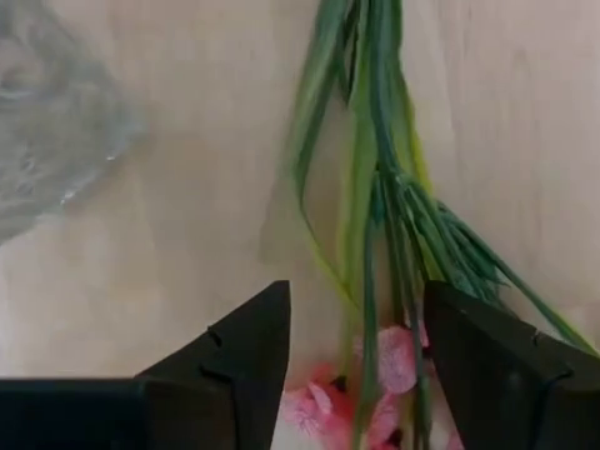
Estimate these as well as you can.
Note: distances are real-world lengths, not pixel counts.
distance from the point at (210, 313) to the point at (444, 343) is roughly 7.3 cm
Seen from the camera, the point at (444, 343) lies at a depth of 9.1 cm.
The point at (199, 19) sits 13.0 cm from the camera.
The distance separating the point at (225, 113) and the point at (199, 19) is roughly 3.1 cm.
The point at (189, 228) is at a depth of 13.2 cm.
